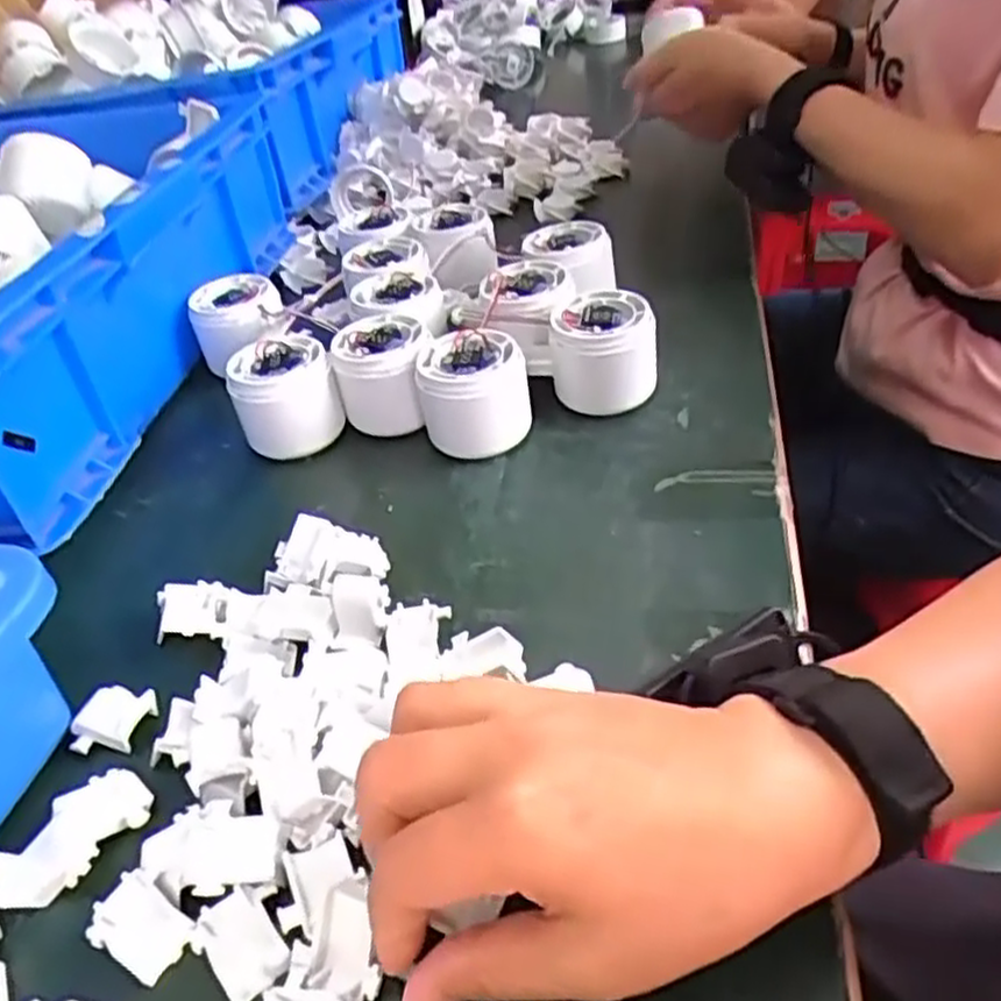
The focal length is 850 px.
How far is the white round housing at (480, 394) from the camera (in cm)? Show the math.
Opposite edges: (473, 330), (473, 460)
Real size: about 7.2 cm
Size in the image = 460 - 330 = 130 px
Distance from the camera = focal length * real size / size in the image = 850 * 7.2 / 130 = 47.1 cm
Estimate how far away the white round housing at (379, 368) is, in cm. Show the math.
Opposite edges: (381, 315), (382, 438)
Real size: about 7.1 cm
Size in the image = sqrt((382 - 381)^2 + (438 - 315)^2) = 123 px
Distance from the camera = focal length * real size / size in the image = 850 * 7.1 / 123 = 49.1 cm
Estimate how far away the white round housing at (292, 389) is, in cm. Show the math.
Opposite edges: (265, 337), (305, 457)
Real size: about 7.2 cm
Size in the image = sqrt((305 - 265)^2 + (457 - 337)^2) = 126 px
Distance from the camera = focal length * real size / size in the image = 850 * 7.2 / 126 = 48.6 cm
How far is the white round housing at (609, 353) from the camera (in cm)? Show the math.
Opposite edges: (602, 290), (602, 416)
Real size: about 7.2 cm
Size in the image = 416 - 290 = 126 px
Distance from the camera = focal length * real size / size in the image = 850 * 7.2 / 126 = 48.6 cm
